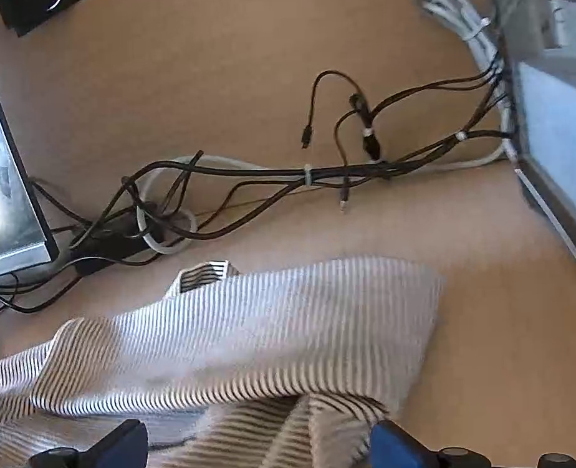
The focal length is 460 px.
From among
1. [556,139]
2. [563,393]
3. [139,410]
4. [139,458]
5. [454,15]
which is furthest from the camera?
[454,15]

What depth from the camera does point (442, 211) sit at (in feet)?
1.312

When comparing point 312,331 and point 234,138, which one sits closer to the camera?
point 312,331

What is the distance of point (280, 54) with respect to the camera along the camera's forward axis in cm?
44.4

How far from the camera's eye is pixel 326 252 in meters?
0.393

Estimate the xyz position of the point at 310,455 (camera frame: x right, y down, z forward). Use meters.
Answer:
(0.011, 0.098, 0.193)

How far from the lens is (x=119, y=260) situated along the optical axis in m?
0.493

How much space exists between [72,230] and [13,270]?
245 millimetres

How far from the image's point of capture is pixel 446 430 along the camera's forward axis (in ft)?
0.686

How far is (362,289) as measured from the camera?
0.837 ft

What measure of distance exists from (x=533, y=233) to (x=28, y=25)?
0.569 metres

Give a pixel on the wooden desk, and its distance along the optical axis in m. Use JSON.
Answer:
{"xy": [189, 83], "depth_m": 0.473}

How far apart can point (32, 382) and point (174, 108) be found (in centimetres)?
31.7

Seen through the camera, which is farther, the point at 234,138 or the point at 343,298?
the point at 234,138

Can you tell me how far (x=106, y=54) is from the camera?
47.3 cm

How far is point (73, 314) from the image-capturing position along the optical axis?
0.434 metres

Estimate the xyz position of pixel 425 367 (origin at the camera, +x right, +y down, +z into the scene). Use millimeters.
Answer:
(79, 73, 251)

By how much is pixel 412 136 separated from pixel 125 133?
0.311 meters
